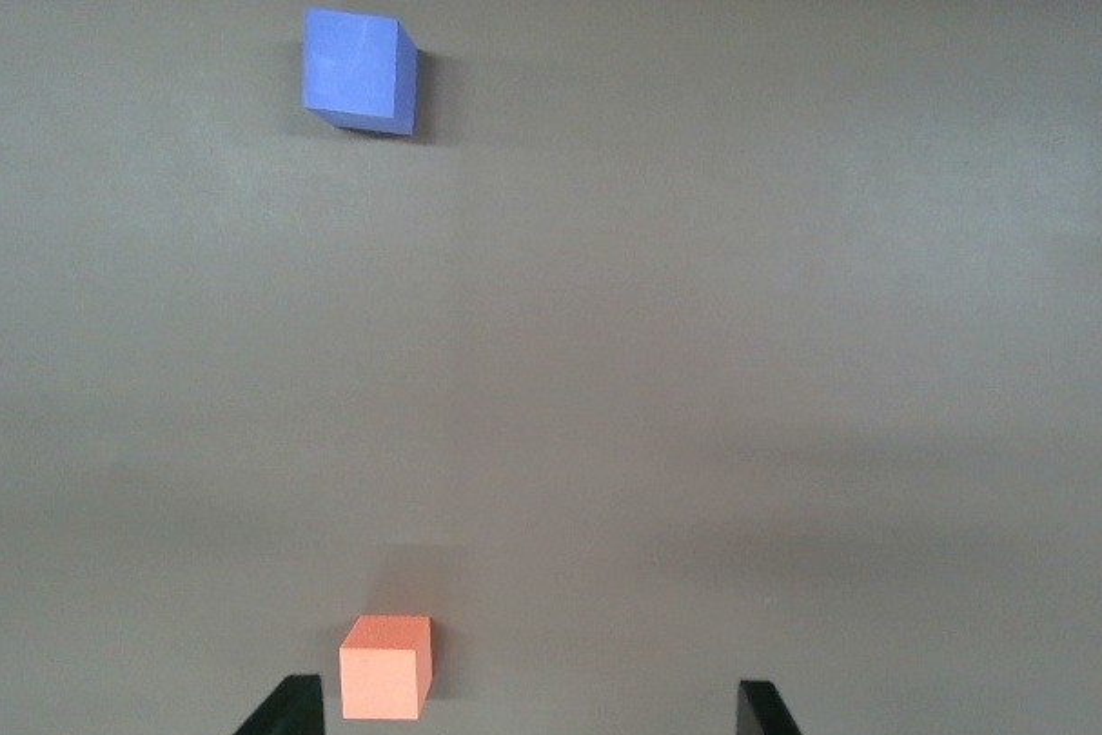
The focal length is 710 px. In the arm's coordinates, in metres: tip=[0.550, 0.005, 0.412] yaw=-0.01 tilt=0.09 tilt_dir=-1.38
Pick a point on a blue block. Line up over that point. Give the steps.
Blue block: at (358, 86)
Where the gripper would land: (555, 409)
Offset right in the image ≈ -0.123 m
Offset up in the image ≈ 0.228 m
Image right, in the arm's axes = (cos(yaw), sin(yaw)) = (cos(-0.01), sin(-0.01)) = (1.000, -0.010)
Image up, in the arm's axes = (-sin(yaw), cos(yaw)) = (0.010, 1.000)
Move = offset right × image right + offset up × image up = -0.123 × (1.000, -0.010) + 0.228 × (0.010, 1.000) = (-0.121, 0.229) m
Target = tip + move = (0.550, 0.005) + (-0.121, 0.229) = (0.429, 0.234) m
Distance to move = √((-0.121)² + 0.229²) = 0.259 m
Lined up before the move (within 0.02 m)? 0.259 ≥ 0.02, so no
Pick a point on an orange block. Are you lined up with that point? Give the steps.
Orange block: at (387, 670)
Where the gripper would land: (555, 409)
Offset right in the image ≈ -0.137 m
Offset up in the image ≈ -0.198 m
Image right, in the arm's axes = (cos(yaw), sin(yaw)) = (cos(-0.01), sin(-0.01)) = (1.000, -0.010)
Image up, in the arm's axes = (-sin(yaw), cos(yaw)) = (0.010, 1.000)
Move = offset right × image right + offset up × image up = -0.137 × (1.000, -0.010) + (-0.198) × (0.010, 1.000) = (-0.139, -0.197) m
Target = tip + move = (0.550, 0.005) + (-0.139, -0.197) = (0.411, -0.192) m
Distance to move = √((-0.139)² + (-0.197)²) = 0.241 m
Lined up (within 0.02 m)? 0.241 ≥ 0.02, so no
